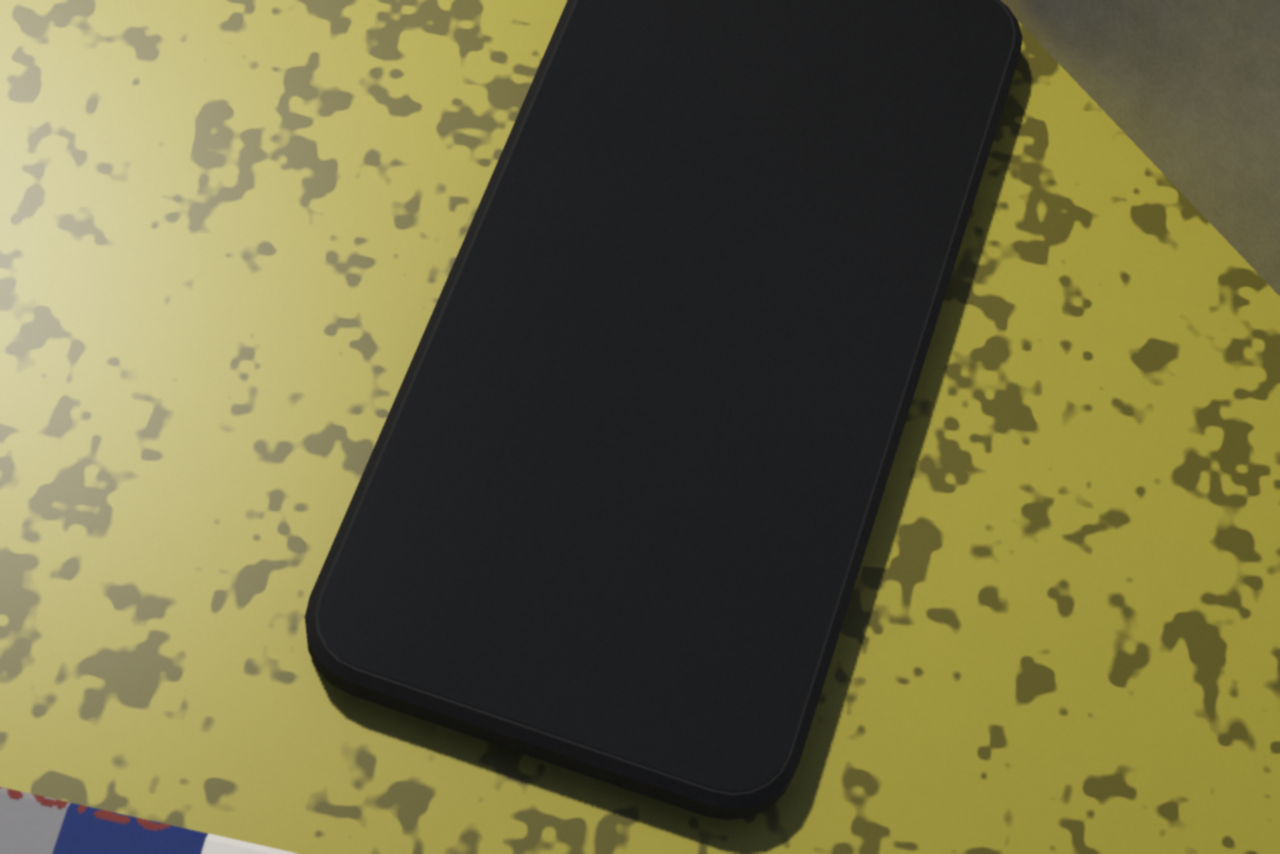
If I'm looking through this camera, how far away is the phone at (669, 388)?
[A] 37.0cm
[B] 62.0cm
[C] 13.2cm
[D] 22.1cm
A
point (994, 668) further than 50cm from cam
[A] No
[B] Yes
A
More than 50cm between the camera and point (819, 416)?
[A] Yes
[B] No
B
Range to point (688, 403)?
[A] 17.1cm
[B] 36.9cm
B
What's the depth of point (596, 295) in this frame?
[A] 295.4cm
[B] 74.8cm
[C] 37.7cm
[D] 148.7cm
C
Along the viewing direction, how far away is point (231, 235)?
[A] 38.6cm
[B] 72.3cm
A
